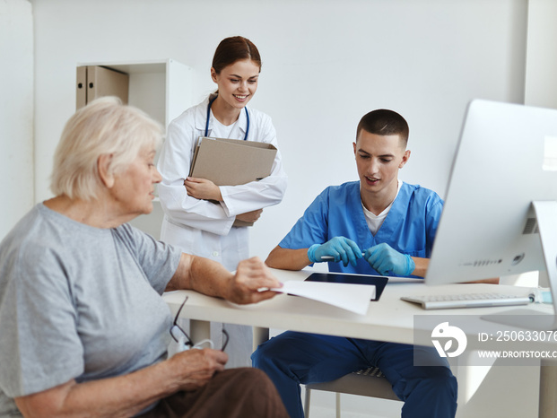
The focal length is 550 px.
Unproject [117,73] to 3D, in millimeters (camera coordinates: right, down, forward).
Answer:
(-823, -697, 2806)

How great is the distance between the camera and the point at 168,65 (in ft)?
8.44

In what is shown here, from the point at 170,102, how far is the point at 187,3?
0.59 m

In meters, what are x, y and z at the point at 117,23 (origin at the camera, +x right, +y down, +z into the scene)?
(-0.86, -1.00, 2.95)

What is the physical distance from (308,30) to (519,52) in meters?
0.93

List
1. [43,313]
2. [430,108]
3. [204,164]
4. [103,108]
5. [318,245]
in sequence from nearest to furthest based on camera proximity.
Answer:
[43,313], [103,108], [318,245], [204,164], [430,108]

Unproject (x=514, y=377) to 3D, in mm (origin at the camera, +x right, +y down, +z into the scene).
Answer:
(918, 655, 2150)

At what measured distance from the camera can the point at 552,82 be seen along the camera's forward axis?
6.86 ft

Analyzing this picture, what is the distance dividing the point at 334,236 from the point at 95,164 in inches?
36.2

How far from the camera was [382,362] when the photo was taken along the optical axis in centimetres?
152

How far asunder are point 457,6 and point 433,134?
1.76 feet

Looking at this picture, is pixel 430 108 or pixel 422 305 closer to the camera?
pixel 422 305

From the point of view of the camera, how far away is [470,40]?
7.58 ft

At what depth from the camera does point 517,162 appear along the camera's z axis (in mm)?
1016

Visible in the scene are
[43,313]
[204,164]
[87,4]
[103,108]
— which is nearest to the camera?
[43,313]

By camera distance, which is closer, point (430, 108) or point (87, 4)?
point (430, 108)

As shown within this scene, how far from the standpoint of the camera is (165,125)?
271 cm

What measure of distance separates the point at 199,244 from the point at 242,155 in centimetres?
40

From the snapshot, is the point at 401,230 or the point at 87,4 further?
the point at 87,4

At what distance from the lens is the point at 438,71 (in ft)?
7.78

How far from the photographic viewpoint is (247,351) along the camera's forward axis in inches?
88.0

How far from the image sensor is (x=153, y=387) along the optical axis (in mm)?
1016

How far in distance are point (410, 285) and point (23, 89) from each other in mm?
2525
